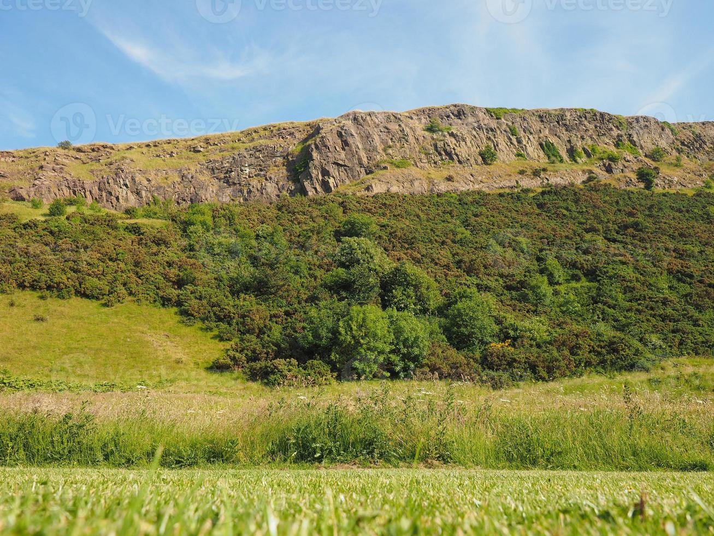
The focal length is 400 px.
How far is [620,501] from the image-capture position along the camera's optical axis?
180 cm

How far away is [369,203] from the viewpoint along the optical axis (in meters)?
56.3

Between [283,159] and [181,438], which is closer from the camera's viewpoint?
[181,438]

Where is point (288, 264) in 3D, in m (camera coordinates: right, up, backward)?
(-6.49, 0.34, -37.75)

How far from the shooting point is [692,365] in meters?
23.5

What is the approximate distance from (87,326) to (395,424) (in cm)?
2782

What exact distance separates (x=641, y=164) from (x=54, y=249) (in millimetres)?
90365

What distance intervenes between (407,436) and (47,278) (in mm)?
34606

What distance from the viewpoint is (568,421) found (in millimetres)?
8766

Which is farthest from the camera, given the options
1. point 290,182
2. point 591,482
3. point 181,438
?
point 290,182

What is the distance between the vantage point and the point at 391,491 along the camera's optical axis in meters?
2.63

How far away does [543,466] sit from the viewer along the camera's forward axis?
7.79m

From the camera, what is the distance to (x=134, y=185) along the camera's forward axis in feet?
204

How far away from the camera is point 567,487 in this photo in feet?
9.87

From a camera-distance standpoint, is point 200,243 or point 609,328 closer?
point 609,328

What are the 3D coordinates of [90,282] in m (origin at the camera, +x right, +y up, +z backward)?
(-21.36, -1.16, -31.88)

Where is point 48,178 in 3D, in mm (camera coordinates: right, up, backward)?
(-46020, 13423, -59312)

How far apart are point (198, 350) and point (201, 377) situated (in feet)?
12.1

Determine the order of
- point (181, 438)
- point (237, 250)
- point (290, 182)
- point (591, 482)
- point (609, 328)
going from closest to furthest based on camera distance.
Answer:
point (591, 482) < point (181, 438) < point (609, 328) < point (237, 250) < point (290, 182)

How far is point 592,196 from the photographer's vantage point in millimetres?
57656

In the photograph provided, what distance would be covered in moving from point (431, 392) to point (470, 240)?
35.0 meters

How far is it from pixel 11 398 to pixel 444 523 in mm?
14007

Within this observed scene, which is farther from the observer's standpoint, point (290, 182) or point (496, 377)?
point (290, 182)
